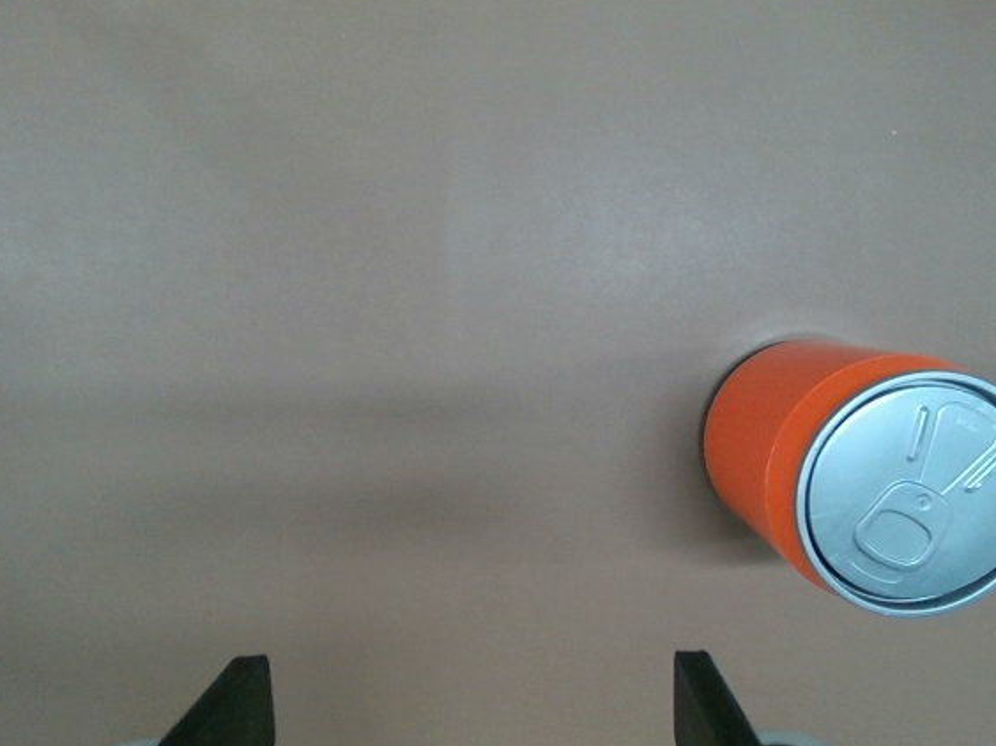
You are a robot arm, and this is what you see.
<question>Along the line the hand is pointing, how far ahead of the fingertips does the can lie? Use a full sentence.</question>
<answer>For the fingertips to be even with the can, the arm must advance 27.1 cm.</answer>
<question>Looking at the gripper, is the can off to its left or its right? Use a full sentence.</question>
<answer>From the hand's current position, the can is to the right.</answer>
